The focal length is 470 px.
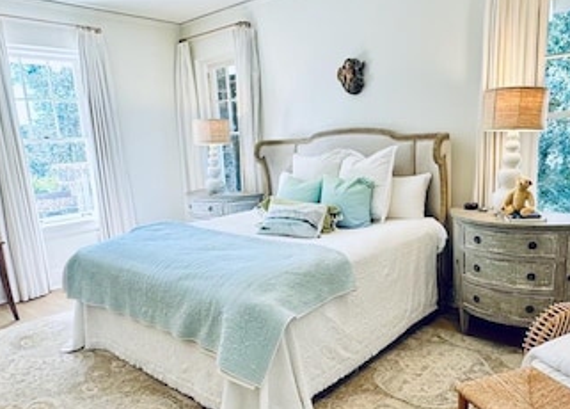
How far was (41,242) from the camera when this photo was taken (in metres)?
4.63

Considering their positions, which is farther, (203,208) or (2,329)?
(203,208)

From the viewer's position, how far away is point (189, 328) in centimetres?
230

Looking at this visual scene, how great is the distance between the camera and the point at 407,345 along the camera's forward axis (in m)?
2.98

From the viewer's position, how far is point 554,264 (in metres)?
2.58

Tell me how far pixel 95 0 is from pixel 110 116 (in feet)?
3.41

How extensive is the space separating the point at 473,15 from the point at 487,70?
0.45 metres

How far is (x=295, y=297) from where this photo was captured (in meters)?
2.17

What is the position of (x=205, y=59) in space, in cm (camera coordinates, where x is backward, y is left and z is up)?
(-552, 85, 156)

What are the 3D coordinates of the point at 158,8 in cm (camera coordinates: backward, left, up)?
(-507, 122, 191)

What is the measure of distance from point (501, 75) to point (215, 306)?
7.89 ft

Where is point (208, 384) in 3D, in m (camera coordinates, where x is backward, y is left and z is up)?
(-2.35, 0.38, -0.92)

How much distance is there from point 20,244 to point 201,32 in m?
2.83

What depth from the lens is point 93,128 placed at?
500 centimetres

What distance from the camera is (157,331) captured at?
265cm

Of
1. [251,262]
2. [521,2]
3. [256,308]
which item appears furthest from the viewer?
[521,2]

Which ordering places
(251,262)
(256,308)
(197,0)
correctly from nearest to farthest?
1. (256,308)
2. (251,262)
3. (197,0)

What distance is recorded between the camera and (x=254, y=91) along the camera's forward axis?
4911 millimetres

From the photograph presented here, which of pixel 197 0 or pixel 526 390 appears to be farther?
pixel 197 0

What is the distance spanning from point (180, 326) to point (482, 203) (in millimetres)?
2221

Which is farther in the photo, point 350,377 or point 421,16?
point 421,16

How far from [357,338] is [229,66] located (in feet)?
12.2

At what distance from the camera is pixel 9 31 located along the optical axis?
15.0 ft
